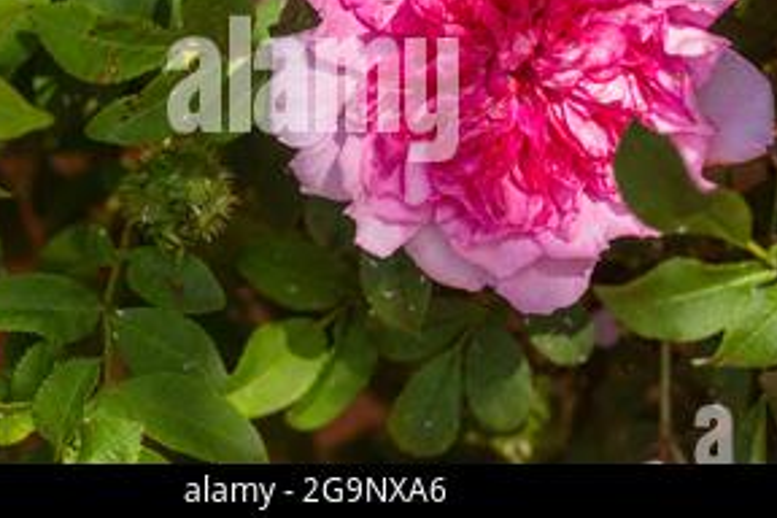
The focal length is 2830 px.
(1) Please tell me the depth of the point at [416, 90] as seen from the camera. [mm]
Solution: 469 millimetres, roughly.
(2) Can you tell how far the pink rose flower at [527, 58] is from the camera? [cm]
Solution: The camera is 47.0 centimetres from the pink rose flower at [527, 58].
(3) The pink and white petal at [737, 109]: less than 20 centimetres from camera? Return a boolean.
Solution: false
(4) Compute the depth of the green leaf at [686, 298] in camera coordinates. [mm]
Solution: Roughly 454 millimetres.
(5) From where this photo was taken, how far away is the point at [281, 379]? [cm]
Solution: The depth is 51.1 centimetres.
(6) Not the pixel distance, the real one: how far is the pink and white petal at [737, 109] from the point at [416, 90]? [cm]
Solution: Best guess: 5.4 centimetres.
